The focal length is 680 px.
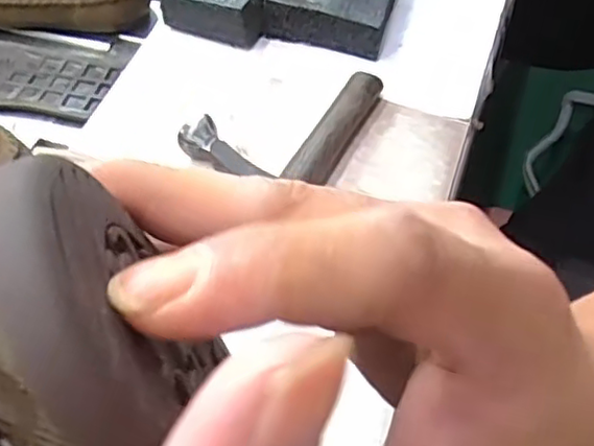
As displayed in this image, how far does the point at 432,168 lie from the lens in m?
0.431

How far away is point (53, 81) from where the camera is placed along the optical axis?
22.48 inches

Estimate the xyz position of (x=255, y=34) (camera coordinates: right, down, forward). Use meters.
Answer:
(-0.030, -0.137, 0.495)

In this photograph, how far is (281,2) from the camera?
48.5cm

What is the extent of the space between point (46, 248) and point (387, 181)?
34.4 cm

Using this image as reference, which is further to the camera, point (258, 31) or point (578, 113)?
point (578, 113)

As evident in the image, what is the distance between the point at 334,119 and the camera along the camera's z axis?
43.3 centimetres

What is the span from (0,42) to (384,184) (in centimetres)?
39.2

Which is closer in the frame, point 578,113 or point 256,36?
point 256,36

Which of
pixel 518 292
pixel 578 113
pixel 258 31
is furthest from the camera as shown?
pixel 578 113

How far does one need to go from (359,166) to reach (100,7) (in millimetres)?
301

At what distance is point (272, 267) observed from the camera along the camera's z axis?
11.0 centimetres

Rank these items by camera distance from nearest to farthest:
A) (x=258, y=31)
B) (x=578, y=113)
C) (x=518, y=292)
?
(x=518, y=292)
(x=258, y=31)
(x=578, y=113)

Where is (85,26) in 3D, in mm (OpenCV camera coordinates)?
(-188, -175, 607)

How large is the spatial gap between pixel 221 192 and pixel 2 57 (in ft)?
1.712

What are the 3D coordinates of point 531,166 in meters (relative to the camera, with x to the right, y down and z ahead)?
(0.428, -0.103, 1.237)

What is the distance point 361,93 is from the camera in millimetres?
447

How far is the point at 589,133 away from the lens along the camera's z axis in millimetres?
739

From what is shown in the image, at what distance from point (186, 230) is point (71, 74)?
0.470m

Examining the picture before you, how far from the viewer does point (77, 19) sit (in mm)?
601

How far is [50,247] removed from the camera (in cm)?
10.0

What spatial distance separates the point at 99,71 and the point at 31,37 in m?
0.096

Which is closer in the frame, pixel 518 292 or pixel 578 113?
pixel 518 292
